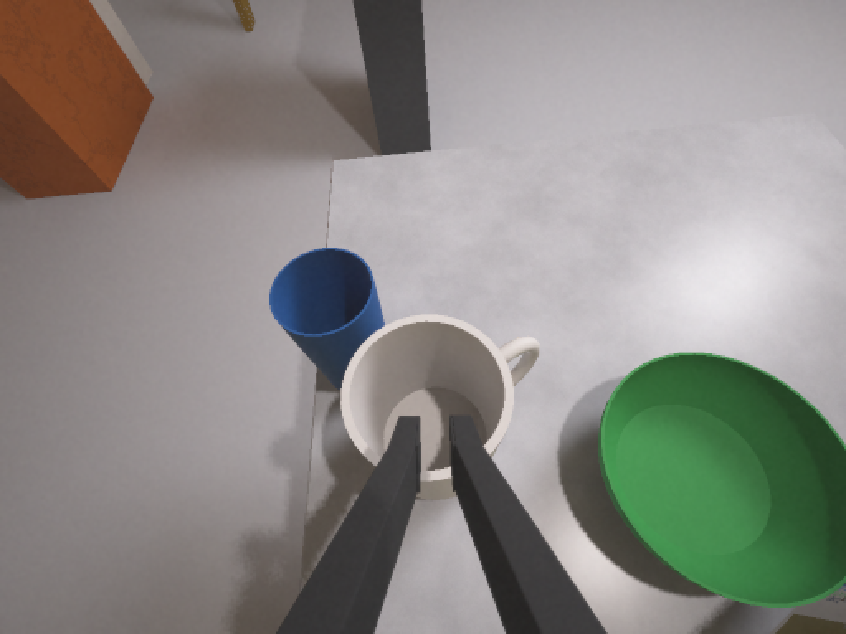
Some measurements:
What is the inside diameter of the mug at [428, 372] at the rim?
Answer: 0.08 m
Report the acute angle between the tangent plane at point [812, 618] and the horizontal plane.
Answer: 90°
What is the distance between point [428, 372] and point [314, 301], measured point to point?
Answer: 0.10 m
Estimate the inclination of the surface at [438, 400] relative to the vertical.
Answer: 90°
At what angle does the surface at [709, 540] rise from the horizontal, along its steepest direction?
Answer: 0°
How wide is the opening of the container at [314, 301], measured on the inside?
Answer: 0.06 m
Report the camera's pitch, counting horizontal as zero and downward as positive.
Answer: 60°
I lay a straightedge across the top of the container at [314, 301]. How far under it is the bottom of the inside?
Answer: 0.11 m
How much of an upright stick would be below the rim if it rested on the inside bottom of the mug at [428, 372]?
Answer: 0.11 m
